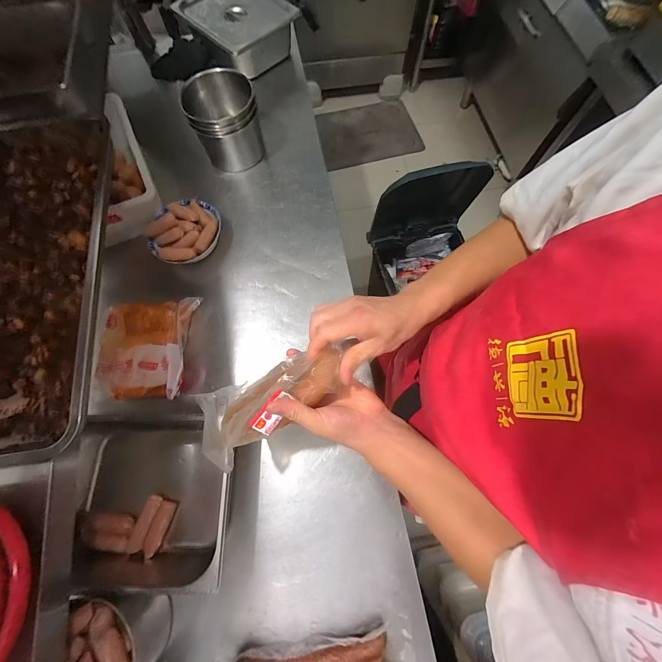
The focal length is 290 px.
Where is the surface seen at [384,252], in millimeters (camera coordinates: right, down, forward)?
(225, -331, 1227)

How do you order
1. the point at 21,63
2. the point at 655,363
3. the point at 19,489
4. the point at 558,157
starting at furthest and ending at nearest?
1. the point at 21,63
2. the point at 19,489
3. the point at 558,157
4. the point at 655,363

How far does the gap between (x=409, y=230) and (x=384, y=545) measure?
1.07 metres

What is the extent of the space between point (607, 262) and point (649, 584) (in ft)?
0.56

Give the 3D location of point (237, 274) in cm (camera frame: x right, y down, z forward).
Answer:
(-22.8, -13.7, 71.3)

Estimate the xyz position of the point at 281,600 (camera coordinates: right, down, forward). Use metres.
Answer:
(-0.085, 0.465, 0.504)

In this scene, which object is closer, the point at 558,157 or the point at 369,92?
the point at 558,157

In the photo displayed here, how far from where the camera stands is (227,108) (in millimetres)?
778

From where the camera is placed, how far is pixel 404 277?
1.17 m

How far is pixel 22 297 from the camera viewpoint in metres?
0.47

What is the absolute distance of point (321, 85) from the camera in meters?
2.15

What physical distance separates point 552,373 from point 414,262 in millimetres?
1049

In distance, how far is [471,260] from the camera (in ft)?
1.20

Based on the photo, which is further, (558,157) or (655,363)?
(558,157)

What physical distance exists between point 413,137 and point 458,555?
249.1cm

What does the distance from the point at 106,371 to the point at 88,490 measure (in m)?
0.22

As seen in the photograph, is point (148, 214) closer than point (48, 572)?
No

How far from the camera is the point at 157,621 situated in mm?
486

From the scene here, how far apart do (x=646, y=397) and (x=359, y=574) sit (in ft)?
1.84

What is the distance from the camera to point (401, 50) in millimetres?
2099

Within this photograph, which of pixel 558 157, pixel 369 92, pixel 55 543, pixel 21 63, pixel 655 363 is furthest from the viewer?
pixel 369 92

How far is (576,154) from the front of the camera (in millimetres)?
271

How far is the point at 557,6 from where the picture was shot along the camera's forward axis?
122.2 centimetres
